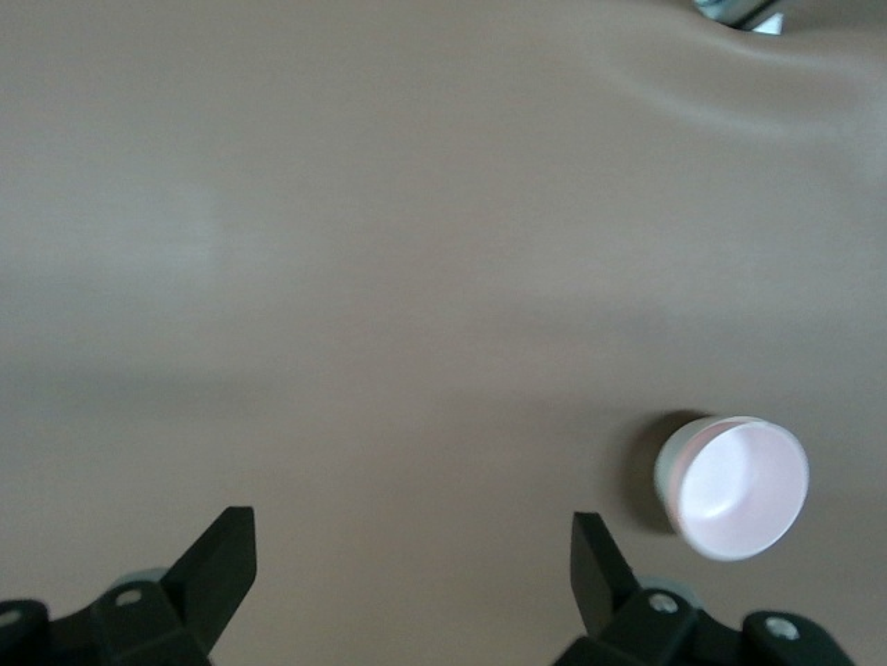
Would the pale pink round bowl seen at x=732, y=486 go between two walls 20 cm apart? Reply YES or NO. YES
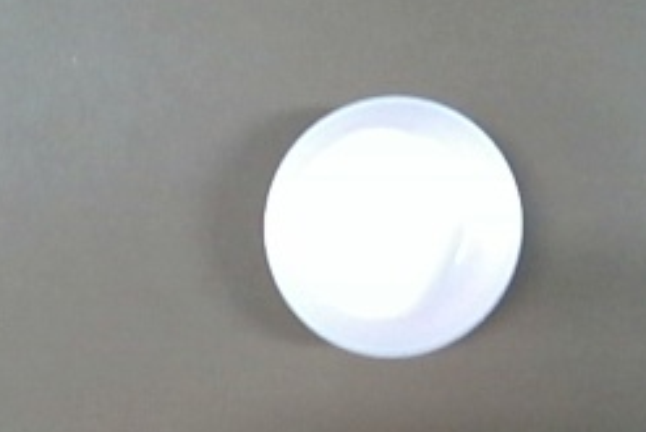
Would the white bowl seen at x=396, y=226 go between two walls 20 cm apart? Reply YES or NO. YES
